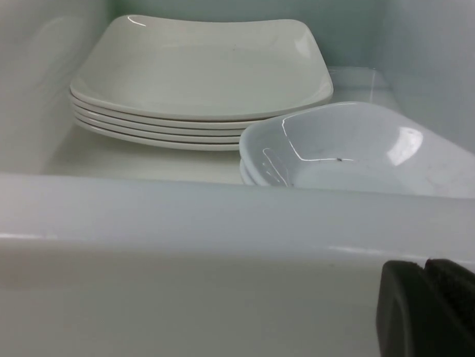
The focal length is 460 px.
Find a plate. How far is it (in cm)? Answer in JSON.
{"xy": [171, 69], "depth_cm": 48.3}
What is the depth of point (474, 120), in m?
0.341
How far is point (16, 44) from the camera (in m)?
0.361
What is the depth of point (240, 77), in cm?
47.2
